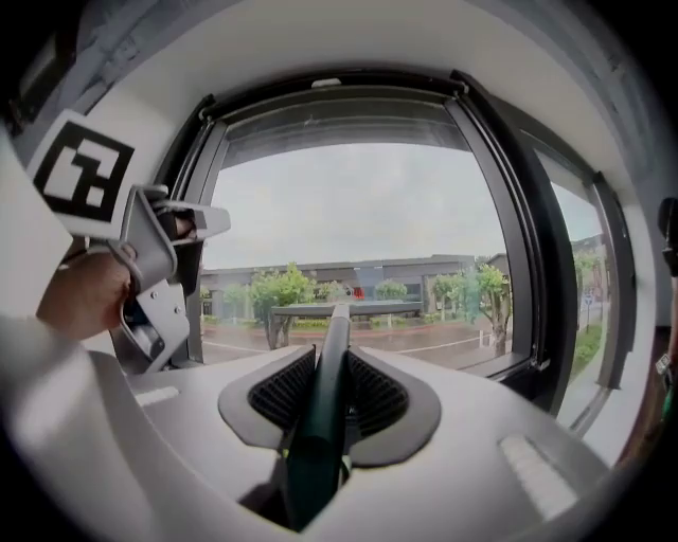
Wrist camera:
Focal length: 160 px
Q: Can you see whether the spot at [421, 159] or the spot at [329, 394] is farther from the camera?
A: The spot at [421, 159]
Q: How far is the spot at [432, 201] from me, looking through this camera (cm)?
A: 33.7 centimetres
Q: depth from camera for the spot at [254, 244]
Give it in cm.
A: 36.2 centimetres
